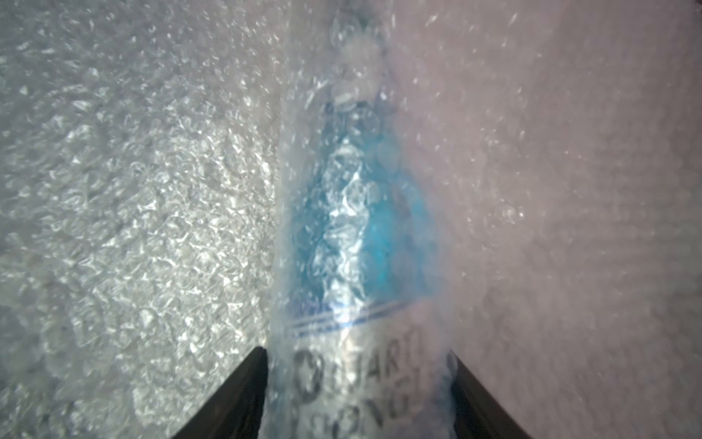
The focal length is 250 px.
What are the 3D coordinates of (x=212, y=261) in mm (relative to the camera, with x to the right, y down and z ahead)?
(-63, 18, 114)

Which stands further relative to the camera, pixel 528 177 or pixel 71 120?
pixel 528 177

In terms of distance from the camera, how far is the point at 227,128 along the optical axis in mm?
124

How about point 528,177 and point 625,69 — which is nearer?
point 528,177

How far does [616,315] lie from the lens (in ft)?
0.453

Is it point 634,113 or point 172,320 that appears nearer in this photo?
point 172,320

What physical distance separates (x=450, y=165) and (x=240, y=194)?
11.2cm

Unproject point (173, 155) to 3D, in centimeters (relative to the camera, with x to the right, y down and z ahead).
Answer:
(-8.5, -2.9, 11.9)

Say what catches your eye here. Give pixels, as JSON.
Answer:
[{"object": "wrapped blue bottle", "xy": [361, 235]}]

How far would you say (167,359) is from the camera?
0.350 ft

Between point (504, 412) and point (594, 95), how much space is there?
195 millimetres

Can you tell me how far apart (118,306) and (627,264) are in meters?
0.267

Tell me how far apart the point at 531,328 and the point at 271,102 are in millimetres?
177

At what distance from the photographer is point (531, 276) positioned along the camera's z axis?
0.135 metres

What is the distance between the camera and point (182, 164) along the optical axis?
11.9cm

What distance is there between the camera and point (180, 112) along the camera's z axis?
0.122 meters

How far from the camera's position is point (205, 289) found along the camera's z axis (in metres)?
0.112

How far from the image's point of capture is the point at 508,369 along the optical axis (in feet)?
0.414
